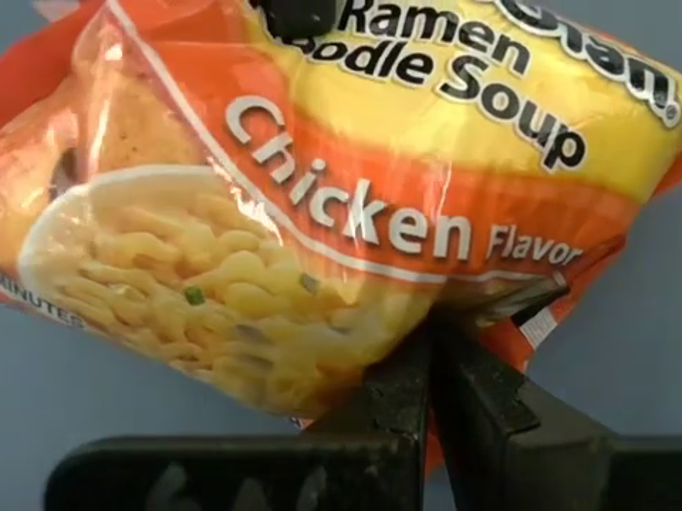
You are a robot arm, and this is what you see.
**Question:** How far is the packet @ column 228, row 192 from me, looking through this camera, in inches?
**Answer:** 2.9 inches.

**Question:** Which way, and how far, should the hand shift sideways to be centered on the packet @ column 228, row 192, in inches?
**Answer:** Left 1.4 inches.

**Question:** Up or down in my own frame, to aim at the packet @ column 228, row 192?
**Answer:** Up.

